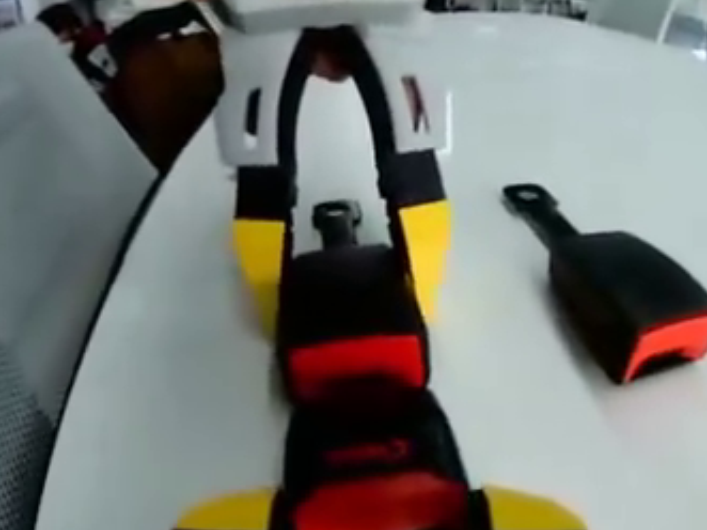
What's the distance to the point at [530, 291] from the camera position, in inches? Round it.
8 inches
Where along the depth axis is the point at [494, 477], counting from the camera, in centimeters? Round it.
13 centimeters
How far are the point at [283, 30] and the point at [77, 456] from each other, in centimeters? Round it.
19 centimeters
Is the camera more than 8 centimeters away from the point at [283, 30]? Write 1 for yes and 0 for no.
1
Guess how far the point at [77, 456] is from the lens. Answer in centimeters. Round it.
14 centimeters
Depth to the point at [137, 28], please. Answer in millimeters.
966 millimeters
